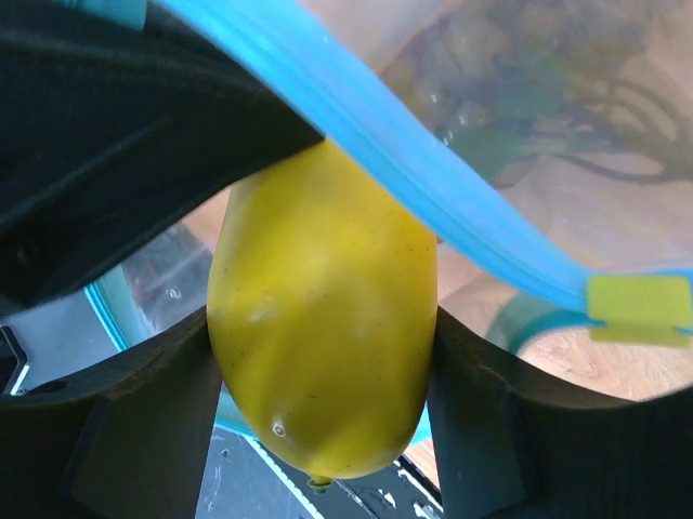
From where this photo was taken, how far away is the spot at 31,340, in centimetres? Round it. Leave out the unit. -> 63
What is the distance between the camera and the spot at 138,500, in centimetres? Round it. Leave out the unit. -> 8
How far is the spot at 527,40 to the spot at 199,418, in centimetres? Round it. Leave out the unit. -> 28
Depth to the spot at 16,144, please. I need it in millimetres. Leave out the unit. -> 73
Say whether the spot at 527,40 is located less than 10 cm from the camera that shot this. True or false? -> false
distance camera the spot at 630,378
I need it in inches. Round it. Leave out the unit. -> 11
